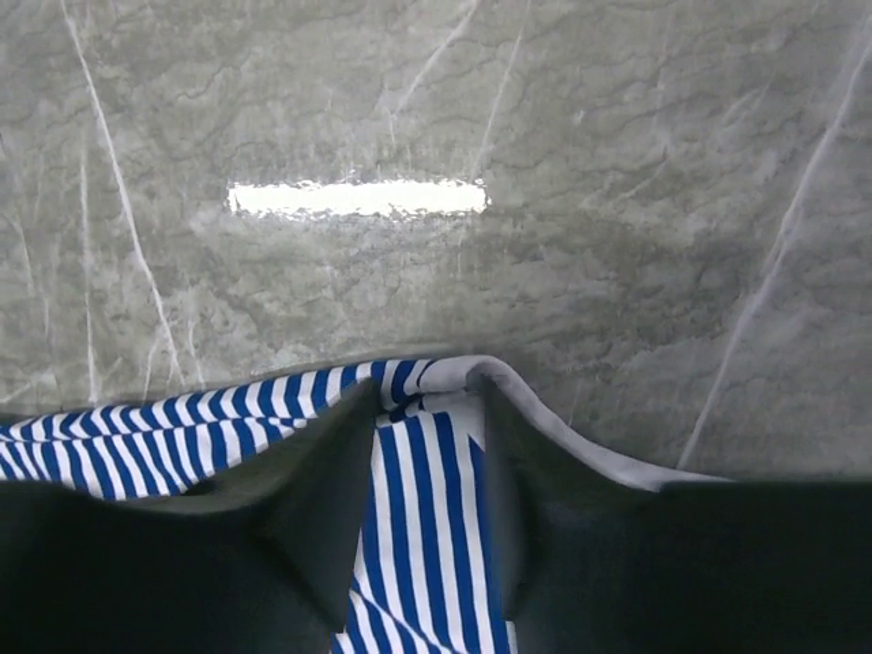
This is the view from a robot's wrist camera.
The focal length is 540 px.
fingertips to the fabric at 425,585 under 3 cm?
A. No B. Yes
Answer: A
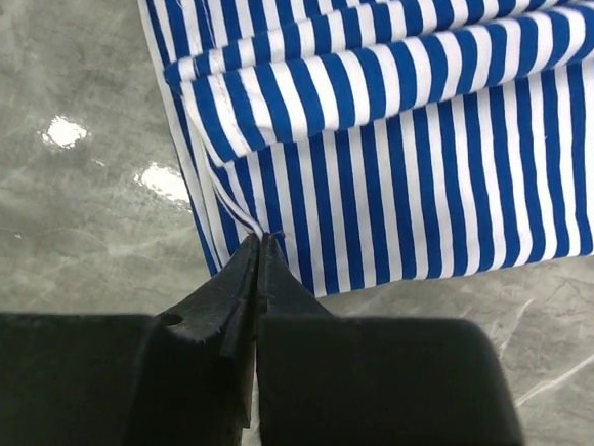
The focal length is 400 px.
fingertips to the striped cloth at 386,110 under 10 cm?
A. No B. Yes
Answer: B
